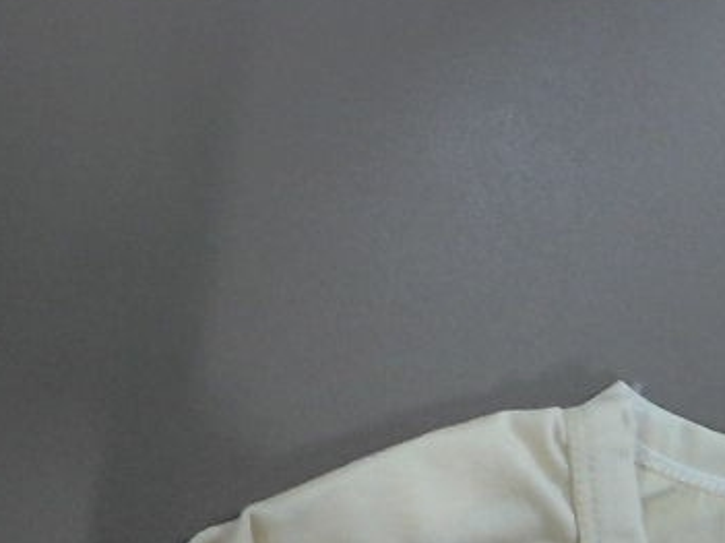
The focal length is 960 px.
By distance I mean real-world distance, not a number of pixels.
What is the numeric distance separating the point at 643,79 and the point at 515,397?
0.338ft

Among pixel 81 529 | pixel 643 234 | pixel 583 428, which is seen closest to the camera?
pixel 81 529

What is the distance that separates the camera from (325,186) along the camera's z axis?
245mm

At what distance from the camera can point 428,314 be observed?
0.813 ft

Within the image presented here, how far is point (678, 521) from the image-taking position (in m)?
0.26

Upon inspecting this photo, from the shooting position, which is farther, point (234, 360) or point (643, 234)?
point (643, 234)

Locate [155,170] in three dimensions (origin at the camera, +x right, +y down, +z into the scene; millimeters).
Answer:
(-50, -25, 231)

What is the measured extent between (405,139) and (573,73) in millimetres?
57

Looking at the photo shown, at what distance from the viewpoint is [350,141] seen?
24.9 cm

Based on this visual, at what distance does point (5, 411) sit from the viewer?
0.688ft

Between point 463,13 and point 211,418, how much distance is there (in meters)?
0.13

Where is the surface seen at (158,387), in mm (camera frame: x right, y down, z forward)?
(-47, 27, 222)

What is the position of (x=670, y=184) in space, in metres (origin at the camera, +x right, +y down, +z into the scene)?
(0.088, -0.025, 0.279)

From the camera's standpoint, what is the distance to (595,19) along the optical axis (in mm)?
282

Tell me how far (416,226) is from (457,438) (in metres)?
0.06

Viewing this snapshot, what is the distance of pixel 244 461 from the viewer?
0.740 ft

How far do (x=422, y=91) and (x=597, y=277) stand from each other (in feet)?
0.23

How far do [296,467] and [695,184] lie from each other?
142mm

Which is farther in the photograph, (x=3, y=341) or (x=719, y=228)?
(x=719, y=228)

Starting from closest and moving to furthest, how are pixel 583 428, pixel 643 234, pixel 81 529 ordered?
pixel 81 529 → pixel 583 428 → pixel 643 234

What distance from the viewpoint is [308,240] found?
240mm

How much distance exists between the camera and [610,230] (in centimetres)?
27.0
